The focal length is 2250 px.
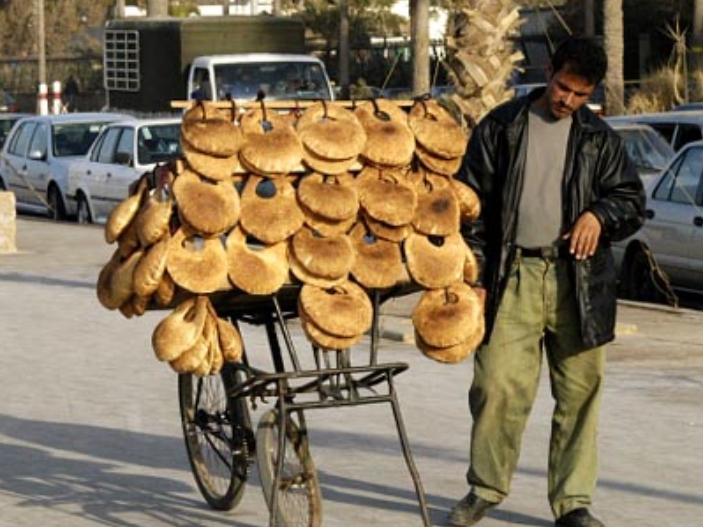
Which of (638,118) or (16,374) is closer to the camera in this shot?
(16,374)

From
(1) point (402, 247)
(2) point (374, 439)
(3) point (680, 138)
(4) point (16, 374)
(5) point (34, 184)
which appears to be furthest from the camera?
(5) point (34, 184)

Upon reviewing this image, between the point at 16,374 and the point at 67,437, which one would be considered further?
the point at 16,374

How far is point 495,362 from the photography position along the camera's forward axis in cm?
874

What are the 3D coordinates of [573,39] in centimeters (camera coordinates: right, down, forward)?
(86, -87, 874)

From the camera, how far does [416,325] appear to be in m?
8.30

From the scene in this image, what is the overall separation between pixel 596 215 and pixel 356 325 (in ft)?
3.62

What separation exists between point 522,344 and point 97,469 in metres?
2.58

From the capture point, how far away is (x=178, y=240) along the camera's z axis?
26.0ft

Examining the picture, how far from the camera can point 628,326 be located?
16.0 meters

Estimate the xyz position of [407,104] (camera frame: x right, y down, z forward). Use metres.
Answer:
(0.22, -0.61, 8.71)

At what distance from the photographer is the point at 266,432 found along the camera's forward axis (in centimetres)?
844

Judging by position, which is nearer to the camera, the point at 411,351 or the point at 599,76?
the point at 599,76

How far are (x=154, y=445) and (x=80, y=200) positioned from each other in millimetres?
19361

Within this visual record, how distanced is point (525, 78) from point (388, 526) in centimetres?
5379

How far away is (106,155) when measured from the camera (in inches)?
1136

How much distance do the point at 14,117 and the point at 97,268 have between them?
18.4 meters

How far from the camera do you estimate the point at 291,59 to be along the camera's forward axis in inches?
1308

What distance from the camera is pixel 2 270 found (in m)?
21.9

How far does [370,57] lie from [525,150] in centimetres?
7040

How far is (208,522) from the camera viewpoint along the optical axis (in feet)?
29.9

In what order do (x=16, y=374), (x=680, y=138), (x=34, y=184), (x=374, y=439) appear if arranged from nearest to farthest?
(x=374, y=439), (x=16, y=374), (x=680, y=138), (x=34, y=184)

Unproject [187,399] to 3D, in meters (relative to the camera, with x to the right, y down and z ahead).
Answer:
(-0.69, 0.57, 9.50)
